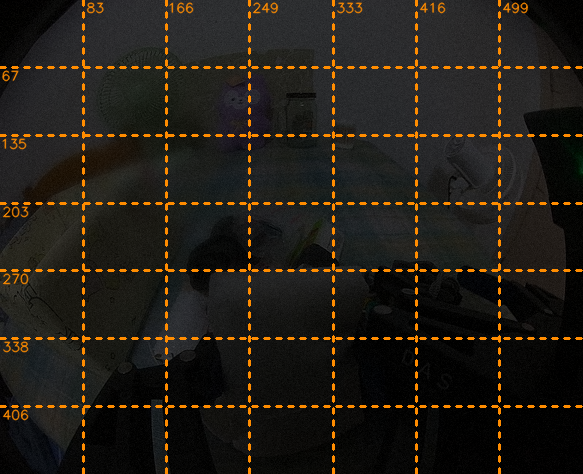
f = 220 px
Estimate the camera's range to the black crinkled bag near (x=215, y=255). 130 mm
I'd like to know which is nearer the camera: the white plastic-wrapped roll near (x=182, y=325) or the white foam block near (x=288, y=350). The white foam block
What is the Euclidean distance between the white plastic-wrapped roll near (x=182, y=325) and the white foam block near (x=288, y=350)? 85 mm
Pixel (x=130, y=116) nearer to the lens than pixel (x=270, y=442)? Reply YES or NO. NO
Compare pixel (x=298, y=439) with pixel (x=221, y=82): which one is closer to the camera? Pixel (x=298, y=439)
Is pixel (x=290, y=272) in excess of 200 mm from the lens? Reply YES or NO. NO
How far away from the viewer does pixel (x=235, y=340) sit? 76 mm
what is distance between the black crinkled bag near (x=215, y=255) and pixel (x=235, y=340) 68 mm
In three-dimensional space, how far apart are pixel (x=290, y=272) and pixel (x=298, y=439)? 83 mm
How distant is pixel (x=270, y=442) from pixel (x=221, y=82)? 707 mm
